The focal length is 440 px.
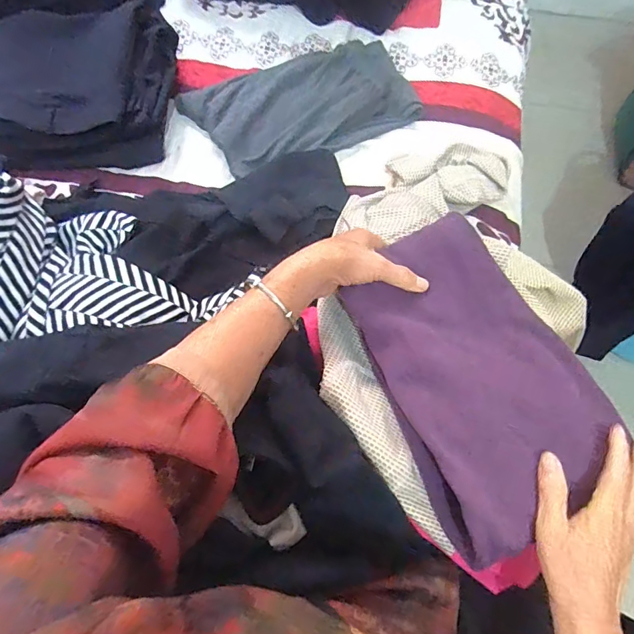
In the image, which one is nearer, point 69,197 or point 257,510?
point 257,510

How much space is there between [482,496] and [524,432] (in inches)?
2.83

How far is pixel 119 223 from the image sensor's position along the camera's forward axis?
0.565m

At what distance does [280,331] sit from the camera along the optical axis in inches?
14.56

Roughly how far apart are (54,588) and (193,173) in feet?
2.080

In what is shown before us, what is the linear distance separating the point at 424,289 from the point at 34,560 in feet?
1.212

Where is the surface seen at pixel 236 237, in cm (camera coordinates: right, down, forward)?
(-11.0, -10.8, 59.5)

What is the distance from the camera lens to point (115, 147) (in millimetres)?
679

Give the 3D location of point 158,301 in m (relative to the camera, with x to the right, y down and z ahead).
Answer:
(-0.185, -0.018, 0.510)

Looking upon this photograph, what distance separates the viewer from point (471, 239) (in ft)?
1.491

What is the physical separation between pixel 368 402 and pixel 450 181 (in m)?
0.369

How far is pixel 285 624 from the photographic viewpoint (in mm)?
256

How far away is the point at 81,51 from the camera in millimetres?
657

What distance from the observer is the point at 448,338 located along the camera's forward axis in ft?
1.397

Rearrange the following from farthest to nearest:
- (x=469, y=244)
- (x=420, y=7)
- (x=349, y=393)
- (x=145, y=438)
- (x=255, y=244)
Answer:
1. (x=420, y=7)
2. (x=255, y=244)
3. (x=469, y=244)
4. (x=349, y=393)
5. (x=145, y=438)

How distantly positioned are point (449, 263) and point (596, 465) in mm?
227

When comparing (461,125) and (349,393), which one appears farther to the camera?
(461,125)

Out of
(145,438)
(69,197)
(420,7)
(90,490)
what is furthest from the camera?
(420,7)

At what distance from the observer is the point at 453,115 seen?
721 millimetres

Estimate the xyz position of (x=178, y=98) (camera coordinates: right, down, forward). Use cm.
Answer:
(-22.8, -36.1, 72.0)

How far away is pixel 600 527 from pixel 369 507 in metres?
0.191

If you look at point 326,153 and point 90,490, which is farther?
point 326,153

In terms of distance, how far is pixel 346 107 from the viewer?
0.713 meters
